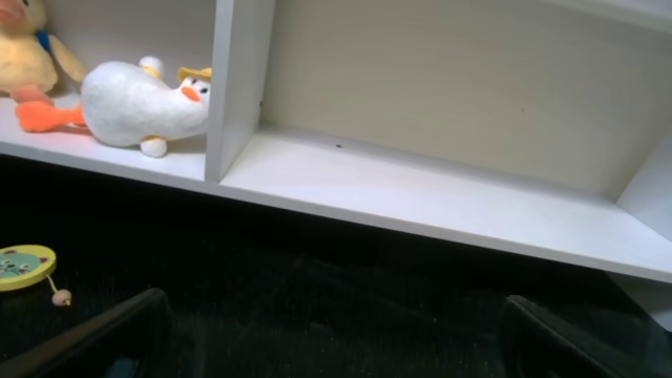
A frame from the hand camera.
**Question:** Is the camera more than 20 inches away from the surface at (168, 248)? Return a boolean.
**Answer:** False

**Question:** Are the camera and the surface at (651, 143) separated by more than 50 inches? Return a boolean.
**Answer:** False

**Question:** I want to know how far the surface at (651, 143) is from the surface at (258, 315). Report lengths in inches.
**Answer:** Going straight from the surface at (651, 143) to the surface at (258, 315) covers 23.0 inches.

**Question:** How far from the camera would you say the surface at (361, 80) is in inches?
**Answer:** The surface at (361, 80) appears at a camera distance of 17.8 inches.

